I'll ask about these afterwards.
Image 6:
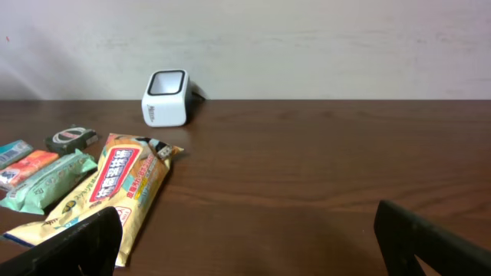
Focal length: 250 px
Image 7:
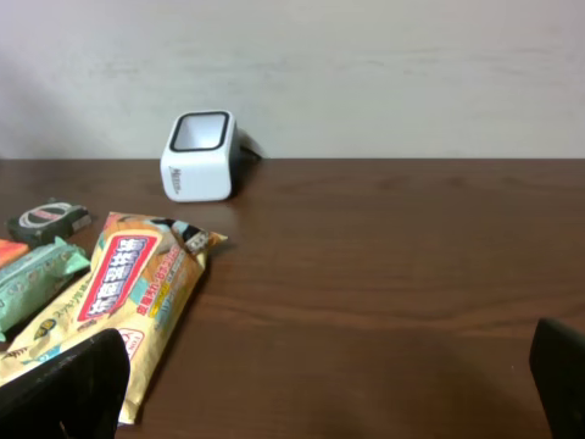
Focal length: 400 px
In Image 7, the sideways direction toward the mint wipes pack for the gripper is left.
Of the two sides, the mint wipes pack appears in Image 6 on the left.
